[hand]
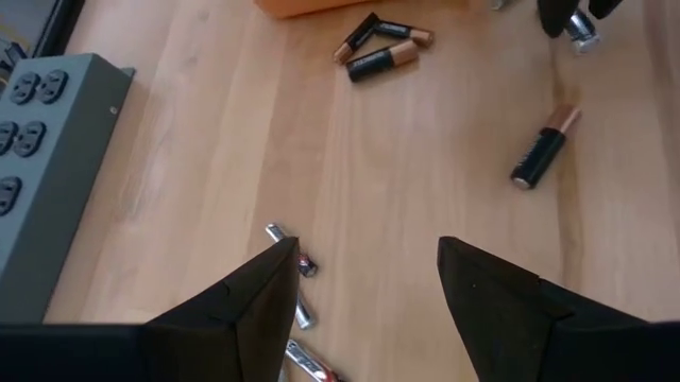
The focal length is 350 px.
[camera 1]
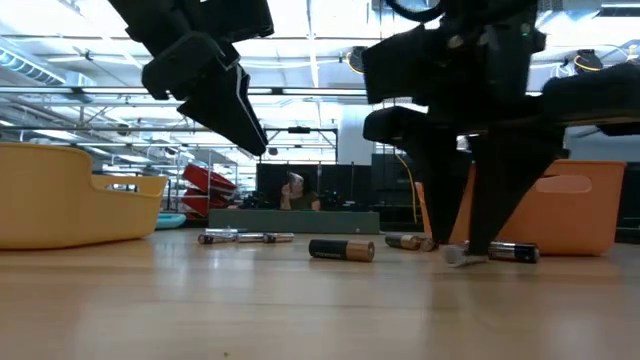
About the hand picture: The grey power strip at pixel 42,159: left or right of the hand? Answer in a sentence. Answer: With the gripper as reference, the grey power strip at pixel 42,159 sits to the left.
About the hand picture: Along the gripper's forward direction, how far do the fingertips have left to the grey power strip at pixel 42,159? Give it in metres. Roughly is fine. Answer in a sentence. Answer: The fingertips would draw even with the grey power strip at pixel 42,159 after a forward move of 0.17 m.
